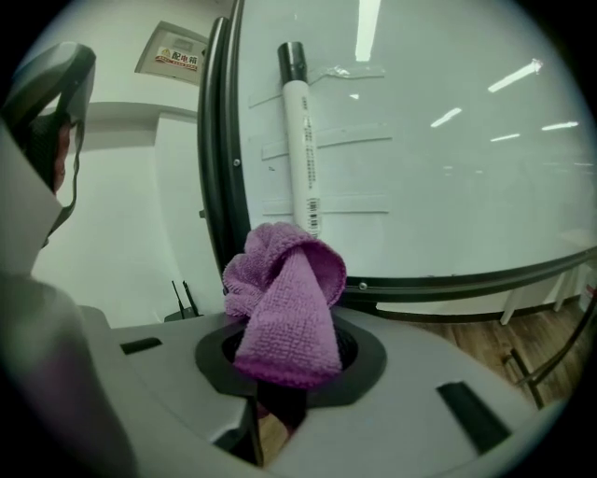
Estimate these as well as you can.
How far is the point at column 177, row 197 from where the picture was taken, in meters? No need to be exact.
That's 0.61 meters.
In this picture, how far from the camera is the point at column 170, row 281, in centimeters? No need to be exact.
Roughly 61 centimeters.
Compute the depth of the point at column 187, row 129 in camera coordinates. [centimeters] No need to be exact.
The camera is 57 centimeters from the point at column 187, row 129.
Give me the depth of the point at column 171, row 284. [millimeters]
About 606 millimeters.
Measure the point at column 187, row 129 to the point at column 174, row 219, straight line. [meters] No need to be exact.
They're about 0.53 meters apart.
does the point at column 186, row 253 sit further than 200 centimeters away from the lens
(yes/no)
No
